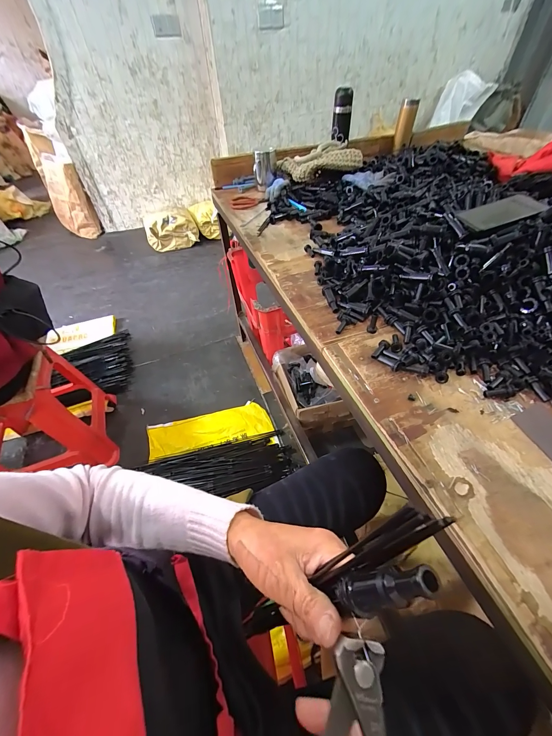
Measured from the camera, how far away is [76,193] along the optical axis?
206.8 cm

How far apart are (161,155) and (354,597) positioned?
2.85 meters

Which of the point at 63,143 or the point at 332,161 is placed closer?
the point at 332,161

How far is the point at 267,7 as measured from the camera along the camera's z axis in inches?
72.33

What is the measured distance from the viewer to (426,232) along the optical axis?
22.35 inches

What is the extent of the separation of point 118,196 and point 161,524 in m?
2.75

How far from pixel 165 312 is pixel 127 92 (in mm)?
1395

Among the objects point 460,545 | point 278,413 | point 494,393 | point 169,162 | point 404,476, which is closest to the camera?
point 460,545

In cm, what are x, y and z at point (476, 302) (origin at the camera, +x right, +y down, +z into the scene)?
(34.3, -11.1, 49.0)

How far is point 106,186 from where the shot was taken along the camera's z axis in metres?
2.18

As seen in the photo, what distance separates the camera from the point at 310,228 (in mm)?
776

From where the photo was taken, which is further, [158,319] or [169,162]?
[169,162]

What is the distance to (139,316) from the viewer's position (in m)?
1.71

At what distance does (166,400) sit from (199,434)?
0.27 m

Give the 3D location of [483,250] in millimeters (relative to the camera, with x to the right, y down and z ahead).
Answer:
(377, -214, 521)

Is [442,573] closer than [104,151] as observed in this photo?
Yes

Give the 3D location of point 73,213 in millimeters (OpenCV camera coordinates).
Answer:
(-1540, -1173, 2181)

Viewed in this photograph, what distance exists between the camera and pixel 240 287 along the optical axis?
4.106ft

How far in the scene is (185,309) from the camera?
1.76 meters

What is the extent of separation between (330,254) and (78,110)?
225.4cm

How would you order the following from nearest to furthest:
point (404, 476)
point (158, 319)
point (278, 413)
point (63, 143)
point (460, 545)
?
1. point (460, 545)
2. point (404, 476)
3. point (278, 413)
4. point (158, 319)
5. point (63, 143)

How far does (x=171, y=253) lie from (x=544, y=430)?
2.27 m

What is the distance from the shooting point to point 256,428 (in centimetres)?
120.6
